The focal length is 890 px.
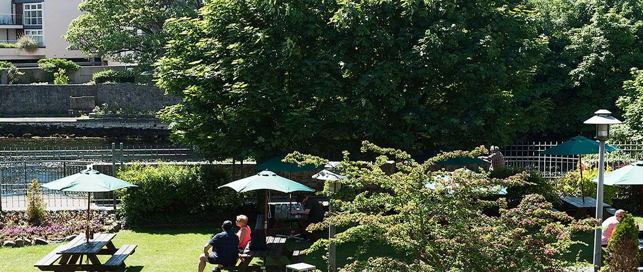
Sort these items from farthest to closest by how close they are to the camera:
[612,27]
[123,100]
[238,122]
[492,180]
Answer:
[123,100], [612,27], [238,122], [492,180]

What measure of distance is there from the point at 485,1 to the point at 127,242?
10.2 m

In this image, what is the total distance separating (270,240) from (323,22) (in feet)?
22.2

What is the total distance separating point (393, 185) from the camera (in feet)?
34.2

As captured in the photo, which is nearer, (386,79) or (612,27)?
(386,79)

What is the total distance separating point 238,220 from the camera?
16202mm

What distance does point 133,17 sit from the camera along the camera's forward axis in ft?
188

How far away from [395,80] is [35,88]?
4843cm

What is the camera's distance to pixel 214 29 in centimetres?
2207

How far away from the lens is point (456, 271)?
9451 mm

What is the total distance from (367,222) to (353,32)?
11.3 meters

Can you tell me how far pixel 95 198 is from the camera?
73.9 ft

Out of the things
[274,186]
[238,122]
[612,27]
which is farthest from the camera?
[612,27]

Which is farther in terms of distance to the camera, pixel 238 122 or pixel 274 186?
pixel 238 122

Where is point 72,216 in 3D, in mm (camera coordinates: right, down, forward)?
(-5755, 1846, 20459)

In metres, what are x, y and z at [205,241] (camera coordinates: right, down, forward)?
(-2.48, 2.26, 18.94)

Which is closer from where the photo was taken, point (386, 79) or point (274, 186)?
point (274, 186)

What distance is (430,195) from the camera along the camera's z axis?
10146mm

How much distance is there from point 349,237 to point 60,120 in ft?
176

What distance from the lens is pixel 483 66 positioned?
823 inches

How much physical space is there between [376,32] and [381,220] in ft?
37.5

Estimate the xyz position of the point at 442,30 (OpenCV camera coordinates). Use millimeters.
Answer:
(2797, -2420, 20780)

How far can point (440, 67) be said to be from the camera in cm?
2113
